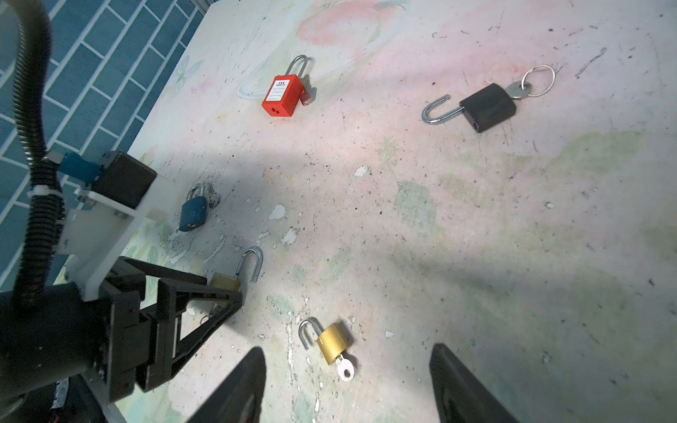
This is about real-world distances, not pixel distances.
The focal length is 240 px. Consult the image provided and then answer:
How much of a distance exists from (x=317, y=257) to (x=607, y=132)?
8.94 inches

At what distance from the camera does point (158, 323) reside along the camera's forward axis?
0.16m

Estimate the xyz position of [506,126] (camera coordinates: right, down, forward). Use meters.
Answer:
(0.127, -0.071, 0.188)

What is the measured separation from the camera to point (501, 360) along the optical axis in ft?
0.47

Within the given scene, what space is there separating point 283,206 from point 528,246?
21.7 cm

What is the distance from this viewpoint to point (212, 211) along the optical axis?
31.4 centimetres

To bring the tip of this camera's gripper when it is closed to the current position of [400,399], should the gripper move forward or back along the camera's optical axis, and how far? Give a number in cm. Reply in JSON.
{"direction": "forward", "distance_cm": 6.4}

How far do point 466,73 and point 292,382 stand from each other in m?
0.29

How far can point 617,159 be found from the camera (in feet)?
0.50

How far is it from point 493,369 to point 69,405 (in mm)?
464

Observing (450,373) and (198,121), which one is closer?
(450,373)

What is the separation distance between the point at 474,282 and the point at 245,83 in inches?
16.58

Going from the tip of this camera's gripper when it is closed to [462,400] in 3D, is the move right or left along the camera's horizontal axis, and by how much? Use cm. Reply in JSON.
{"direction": "right", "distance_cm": 3.5}

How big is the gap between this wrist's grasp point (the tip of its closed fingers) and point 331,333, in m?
0.09

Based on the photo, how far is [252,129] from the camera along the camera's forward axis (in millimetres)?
336

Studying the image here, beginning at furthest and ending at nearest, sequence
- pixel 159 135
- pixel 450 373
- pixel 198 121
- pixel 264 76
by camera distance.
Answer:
pixel 159 135 → pixel 198 121 → pixel 264 76 → pixel 450 373

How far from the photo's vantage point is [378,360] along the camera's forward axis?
17.1cm

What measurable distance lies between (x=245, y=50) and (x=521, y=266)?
0.51 meters

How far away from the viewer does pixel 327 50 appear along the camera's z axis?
325 millimetres

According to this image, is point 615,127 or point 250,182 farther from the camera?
point 250,182

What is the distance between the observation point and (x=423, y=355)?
16.1 centimetres

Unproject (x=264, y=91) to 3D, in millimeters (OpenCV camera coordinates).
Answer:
(-119, -183, 357)

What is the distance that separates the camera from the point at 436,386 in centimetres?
8.7

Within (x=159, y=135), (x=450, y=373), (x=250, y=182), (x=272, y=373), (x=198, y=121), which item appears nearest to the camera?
(x=450, y=373)

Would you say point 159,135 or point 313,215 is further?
point 159,135

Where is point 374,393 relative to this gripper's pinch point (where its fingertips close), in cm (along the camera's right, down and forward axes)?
(2.2, 6.1, 7.1)

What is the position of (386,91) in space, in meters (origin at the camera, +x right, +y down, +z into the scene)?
(0.045, -0.130, 0.254)
